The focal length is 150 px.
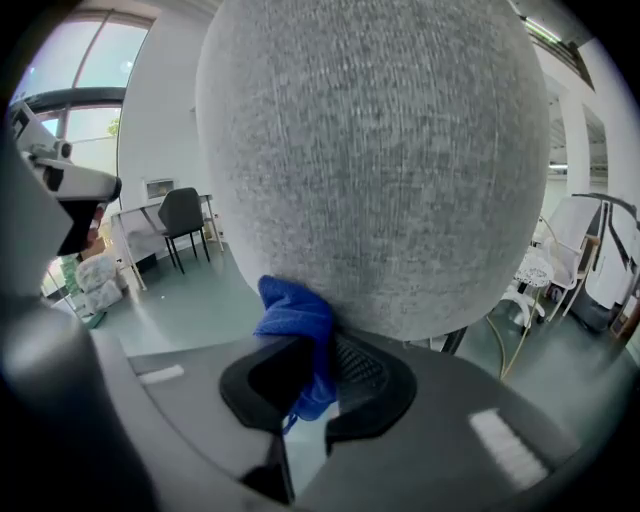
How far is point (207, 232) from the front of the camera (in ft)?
7.74

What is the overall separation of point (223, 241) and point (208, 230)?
18.43 inches

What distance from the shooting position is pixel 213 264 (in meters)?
1.49

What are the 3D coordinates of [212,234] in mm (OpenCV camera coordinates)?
(-1949, -346, 2339)

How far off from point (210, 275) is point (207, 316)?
614 millimetres

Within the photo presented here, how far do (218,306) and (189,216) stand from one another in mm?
971

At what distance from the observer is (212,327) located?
723 mm

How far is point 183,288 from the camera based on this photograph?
40.55 inches

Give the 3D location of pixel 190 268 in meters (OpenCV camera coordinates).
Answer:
(-1.464, 0.163, 1.369)

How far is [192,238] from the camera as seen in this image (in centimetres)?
153.9

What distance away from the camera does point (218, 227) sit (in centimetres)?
219.5

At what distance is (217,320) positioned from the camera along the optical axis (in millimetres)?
777

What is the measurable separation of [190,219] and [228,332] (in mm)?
1198

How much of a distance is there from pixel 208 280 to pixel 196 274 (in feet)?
0.83

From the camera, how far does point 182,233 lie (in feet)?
3.81

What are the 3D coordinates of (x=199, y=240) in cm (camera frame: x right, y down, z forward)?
(-218.9, -24.0, 226.6)

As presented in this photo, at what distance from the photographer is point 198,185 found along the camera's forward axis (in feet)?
7.11
